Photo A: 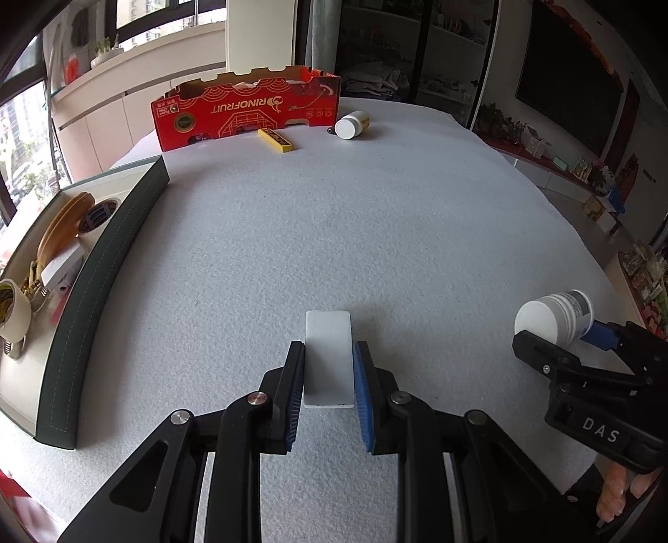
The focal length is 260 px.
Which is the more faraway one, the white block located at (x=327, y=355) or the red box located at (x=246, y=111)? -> red box
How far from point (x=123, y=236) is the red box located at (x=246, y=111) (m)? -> 0.260
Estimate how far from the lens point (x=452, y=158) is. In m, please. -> 0.325
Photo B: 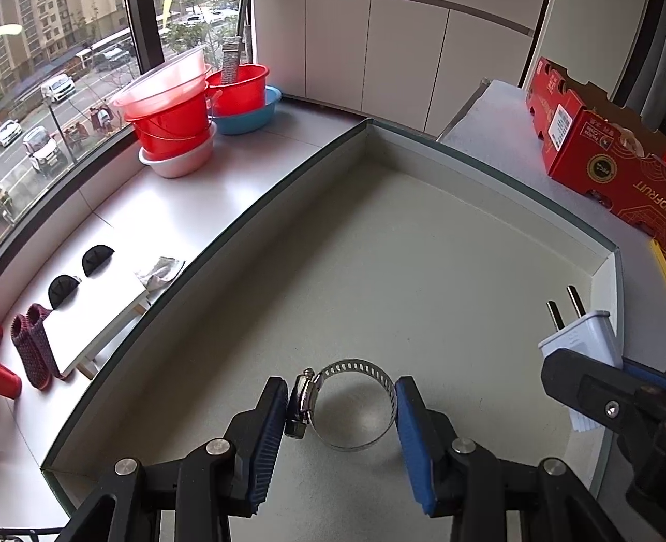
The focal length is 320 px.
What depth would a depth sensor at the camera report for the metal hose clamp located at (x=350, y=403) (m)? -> 0.121
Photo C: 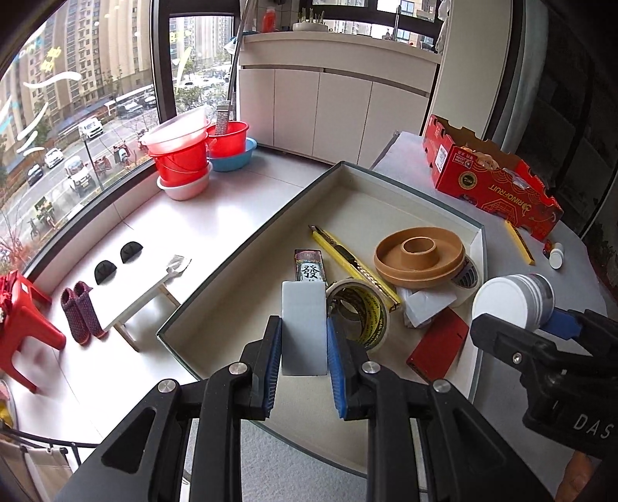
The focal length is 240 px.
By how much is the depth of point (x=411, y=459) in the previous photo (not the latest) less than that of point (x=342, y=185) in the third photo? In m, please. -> 0.220
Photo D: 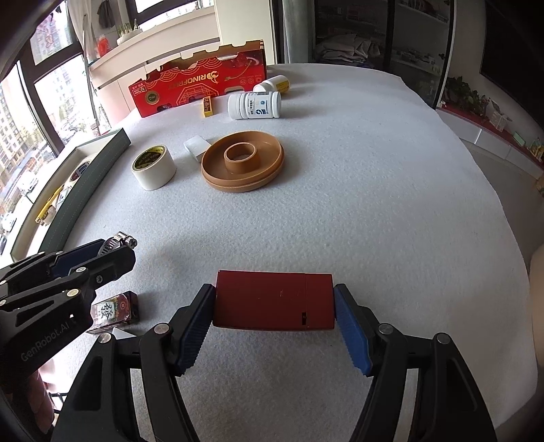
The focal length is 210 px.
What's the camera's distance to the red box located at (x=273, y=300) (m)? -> 0.109
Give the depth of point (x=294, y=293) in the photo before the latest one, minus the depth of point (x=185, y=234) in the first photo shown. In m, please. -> -0.060
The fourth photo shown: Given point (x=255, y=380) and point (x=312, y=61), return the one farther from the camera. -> point (x=312, y=61)
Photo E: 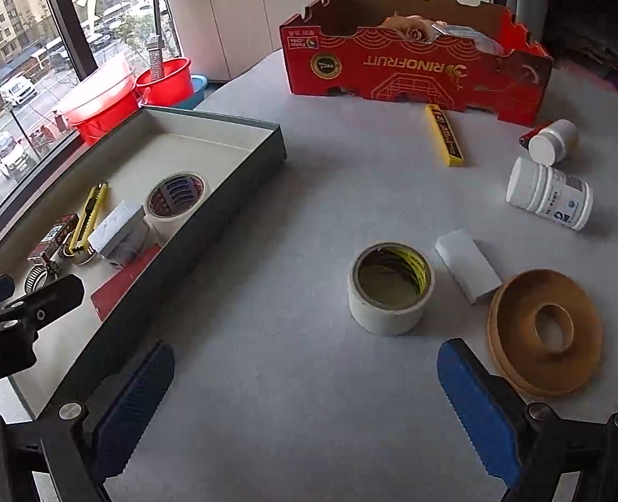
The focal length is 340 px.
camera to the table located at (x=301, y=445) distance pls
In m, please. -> 0.153
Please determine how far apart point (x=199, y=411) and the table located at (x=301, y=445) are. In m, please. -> 0.061
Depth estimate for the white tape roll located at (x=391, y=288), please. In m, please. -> 0.202
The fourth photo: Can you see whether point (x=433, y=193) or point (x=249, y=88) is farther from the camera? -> point (x=249, y=88)
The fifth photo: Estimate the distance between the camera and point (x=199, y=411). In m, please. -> 0.168
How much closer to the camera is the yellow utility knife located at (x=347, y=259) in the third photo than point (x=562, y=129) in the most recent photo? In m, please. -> 0.042
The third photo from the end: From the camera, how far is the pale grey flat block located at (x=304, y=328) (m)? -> 0.117
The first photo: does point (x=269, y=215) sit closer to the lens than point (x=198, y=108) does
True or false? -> True
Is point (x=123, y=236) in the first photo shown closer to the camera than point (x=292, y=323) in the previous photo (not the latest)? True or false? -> False
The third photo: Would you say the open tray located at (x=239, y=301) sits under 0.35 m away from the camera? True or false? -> True
